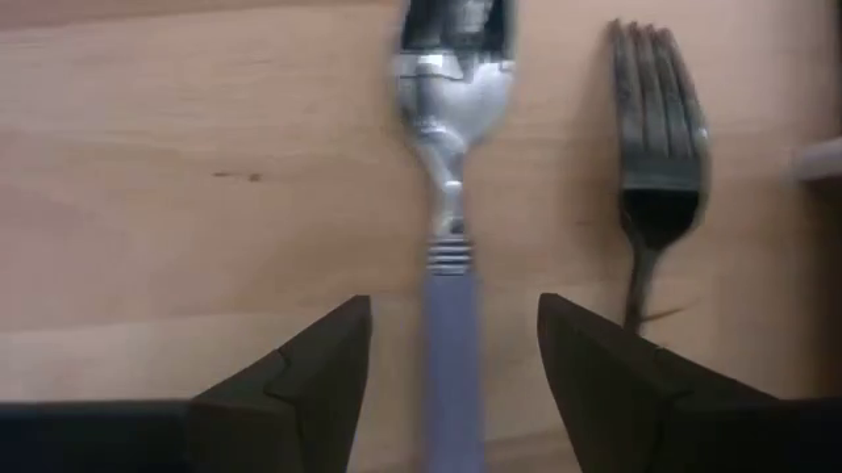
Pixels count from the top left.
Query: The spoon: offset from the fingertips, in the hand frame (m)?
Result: left: 0.003 metres, up: 0.015 metres, forward: 0.007 metres
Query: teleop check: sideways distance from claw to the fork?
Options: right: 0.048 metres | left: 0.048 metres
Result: right: 0.048 metres
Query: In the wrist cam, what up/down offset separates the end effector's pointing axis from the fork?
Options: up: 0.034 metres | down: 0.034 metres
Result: up: 0.034 metres
